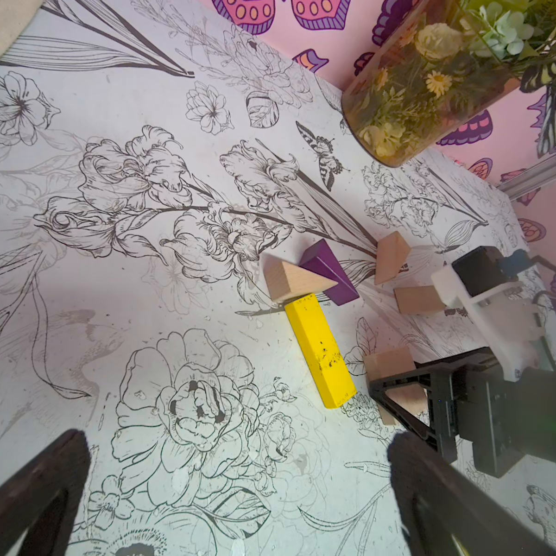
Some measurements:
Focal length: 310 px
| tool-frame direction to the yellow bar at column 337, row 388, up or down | down |
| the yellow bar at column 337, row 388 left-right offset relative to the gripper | 8.2 cm right |
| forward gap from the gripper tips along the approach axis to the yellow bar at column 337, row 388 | 13.3 cm |
